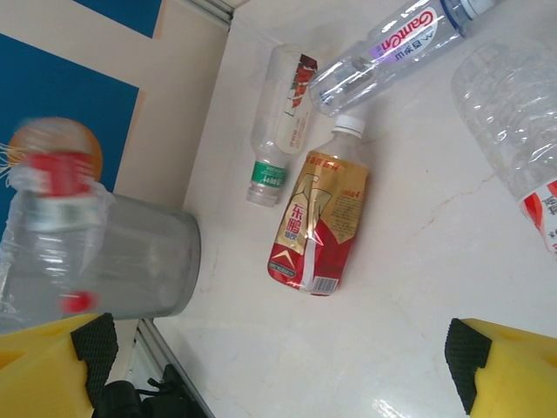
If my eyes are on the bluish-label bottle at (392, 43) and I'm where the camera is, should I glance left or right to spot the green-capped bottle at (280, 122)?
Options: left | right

left

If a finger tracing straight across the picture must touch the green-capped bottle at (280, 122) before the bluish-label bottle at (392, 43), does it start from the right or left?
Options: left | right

left

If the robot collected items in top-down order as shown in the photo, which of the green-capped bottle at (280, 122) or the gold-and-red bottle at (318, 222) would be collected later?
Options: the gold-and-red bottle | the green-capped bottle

the gold-and-red bottle

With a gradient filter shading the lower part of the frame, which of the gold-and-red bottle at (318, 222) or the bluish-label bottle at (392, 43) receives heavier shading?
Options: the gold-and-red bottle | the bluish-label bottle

the gold-and-red bottle

